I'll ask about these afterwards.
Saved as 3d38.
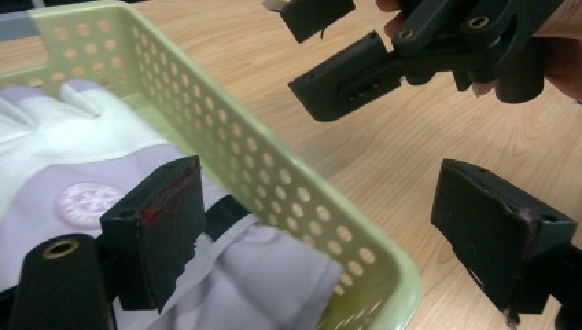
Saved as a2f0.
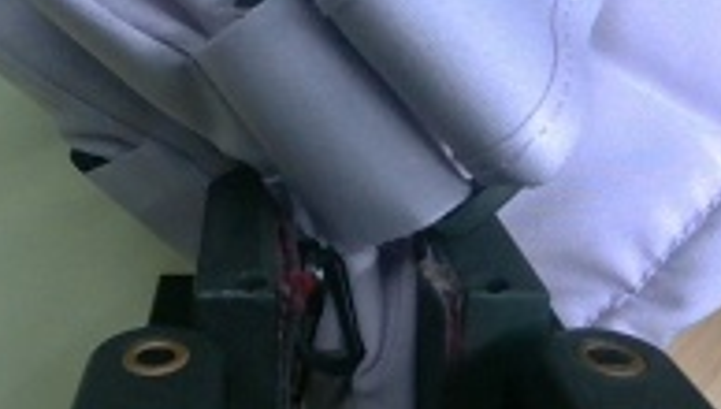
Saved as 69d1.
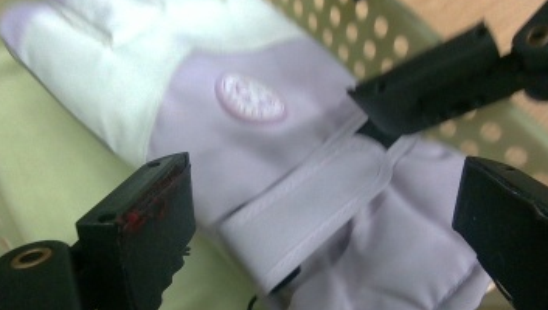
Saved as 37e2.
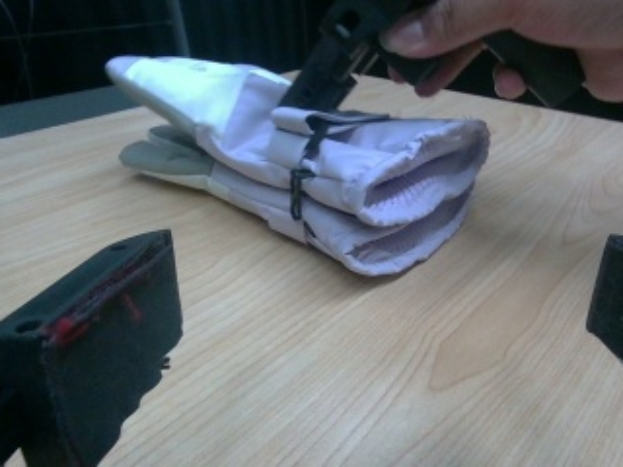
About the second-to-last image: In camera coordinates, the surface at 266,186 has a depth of 12.5 centimeters.
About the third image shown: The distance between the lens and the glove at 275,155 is 12.9 centimeters.
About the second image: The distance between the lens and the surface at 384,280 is 9.1 centimeters.
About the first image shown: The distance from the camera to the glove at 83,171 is 14.9 centimeters.
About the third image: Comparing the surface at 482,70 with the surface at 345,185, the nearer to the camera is the surface at 482,70.
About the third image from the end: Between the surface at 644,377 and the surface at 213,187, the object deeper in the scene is the surface at 213,187.
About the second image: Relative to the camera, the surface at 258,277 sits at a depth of 7.8 centimeters.
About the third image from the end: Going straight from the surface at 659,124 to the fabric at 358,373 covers 5.0 centimeters.
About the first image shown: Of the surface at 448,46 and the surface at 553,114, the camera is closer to the surface at 448,46.
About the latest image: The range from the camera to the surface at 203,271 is 22.5 centimeters.
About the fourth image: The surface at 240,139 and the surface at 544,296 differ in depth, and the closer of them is the surface at 544,296.
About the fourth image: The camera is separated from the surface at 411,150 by 18.5 centimeters.
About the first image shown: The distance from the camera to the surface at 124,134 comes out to 16.9 centimeters.
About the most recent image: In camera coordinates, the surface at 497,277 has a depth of 20.3 centimeters.
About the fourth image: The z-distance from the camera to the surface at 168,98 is 26.3 centimeters.
